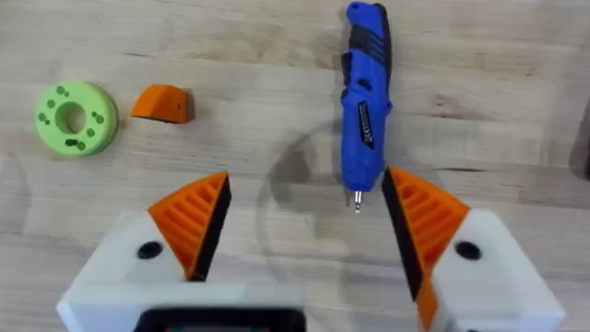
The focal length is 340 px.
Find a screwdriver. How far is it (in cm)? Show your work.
Pixel: (365, 92)
Edges: (342, 106), (391, 106)
Apparent size = 391 − 342 = 49 px
Physical size ≈ 5.3 cm
Depth = focal length × physical size / apparent size = 340 × 5.3 / 49 = 36.8 cm
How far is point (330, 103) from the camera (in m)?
0.398
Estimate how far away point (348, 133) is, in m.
0.361
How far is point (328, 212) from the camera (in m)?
0.403
